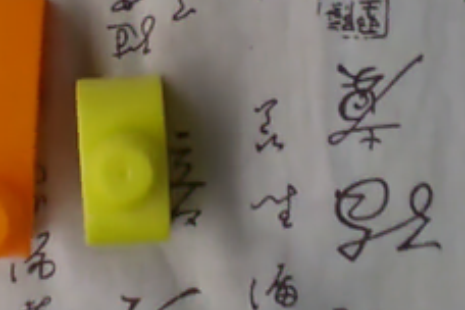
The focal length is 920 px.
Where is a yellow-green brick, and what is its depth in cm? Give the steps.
Pixel: (121, 100)
Edge pixels: (119, 78), (128, 243)
Apparent span = √((128 − 119)² + (243 − 78)²) = 165 px
True span ≈ 5.8 cm
Distance from the camera = focal length × true span ÷ apparent span = 920 × 5.8 ÷ 165 = 32.3 cm
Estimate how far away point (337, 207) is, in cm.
36.0
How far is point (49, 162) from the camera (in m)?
0.352
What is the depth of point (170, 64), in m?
0.353
